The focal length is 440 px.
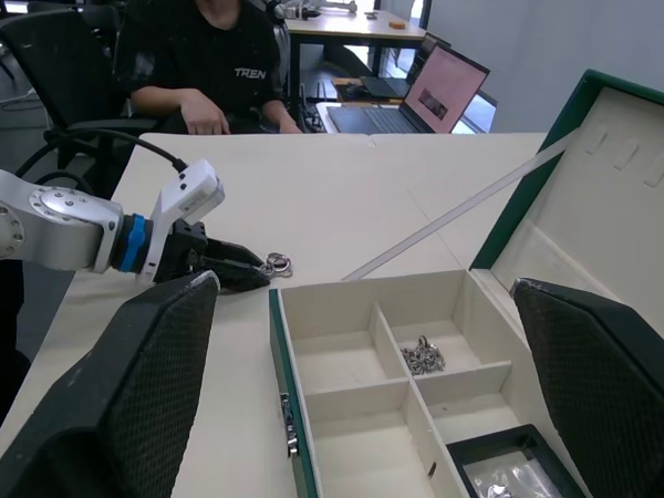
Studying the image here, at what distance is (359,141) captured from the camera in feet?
2.456

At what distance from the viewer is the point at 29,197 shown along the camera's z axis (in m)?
0.319

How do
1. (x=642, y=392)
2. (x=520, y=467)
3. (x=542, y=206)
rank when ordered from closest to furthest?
(x=642, y=392), (x=520, y=467), (x=542, y=206)

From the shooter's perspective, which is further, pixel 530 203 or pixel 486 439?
pixel 530 203

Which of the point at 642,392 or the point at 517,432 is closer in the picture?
the point at 642,392

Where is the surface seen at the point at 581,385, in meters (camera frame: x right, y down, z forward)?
(0.045, 0.025, 0.077)

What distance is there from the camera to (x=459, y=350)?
14.02 inches

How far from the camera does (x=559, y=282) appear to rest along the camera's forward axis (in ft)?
0.997

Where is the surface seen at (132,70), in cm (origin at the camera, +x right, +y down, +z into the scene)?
(-46.8, -41.9, 101.1)

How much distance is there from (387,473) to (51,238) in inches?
11.50

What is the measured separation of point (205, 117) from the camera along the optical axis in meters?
0.888

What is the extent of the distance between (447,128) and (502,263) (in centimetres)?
79.4

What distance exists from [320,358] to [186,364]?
0.270 m

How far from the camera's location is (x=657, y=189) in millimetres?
255

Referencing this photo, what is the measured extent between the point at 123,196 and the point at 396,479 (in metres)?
0.452

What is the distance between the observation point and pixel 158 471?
0.224 ft

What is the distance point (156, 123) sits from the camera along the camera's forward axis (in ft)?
3.318
